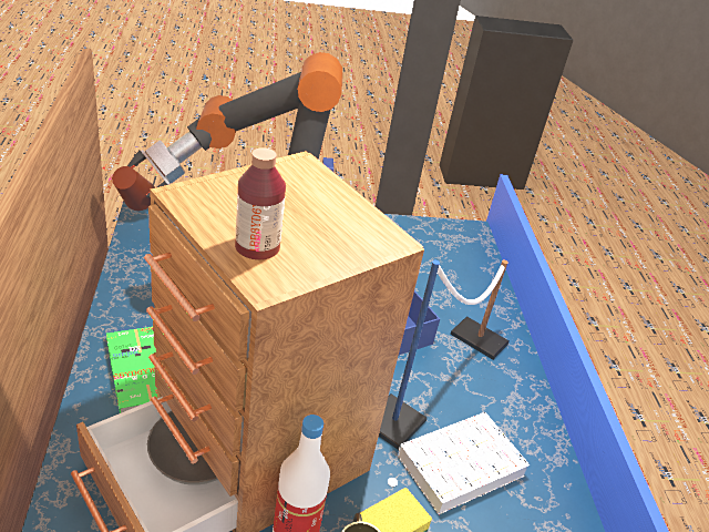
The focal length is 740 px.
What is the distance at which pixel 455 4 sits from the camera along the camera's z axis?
2.59 meters

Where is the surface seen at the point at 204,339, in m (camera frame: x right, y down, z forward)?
(-0.212, 0.104, 1.039)

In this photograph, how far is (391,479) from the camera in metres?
1.35

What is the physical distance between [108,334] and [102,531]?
1.593 ft

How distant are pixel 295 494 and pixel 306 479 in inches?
1.31

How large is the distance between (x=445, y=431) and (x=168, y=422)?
0.53 metres

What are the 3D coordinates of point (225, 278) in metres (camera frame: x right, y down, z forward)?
(-0.167, 0.016, 0.950)

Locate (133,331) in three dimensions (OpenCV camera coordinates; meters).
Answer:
(-0.461, 0.137, 1.529)

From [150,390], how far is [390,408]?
470 millimetres

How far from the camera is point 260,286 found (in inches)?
36.90

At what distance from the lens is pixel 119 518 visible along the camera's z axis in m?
1.17

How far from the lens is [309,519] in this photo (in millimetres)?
1130

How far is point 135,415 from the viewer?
129.5 cm

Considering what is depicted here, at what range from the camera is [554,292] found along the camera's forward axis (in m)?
1.63

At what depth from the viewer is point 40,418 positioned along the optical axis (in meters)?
1.46

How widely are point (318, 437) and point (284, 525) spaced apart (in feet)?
0.66

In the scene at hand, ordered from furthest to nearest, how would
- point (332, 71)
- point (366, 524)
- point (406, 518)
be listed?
point (332, 71), point (406, 518), point (366, 524)

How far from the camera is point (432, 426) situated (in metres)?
1.47

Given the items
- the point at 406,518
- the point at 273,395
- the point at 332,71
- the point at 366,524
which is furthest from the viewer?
the point at 332,71

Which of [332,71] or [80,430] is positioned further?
[332,71]

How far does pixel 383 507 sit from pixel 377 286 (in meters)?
0.45

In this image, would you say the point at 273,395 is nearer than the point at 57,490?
Yes
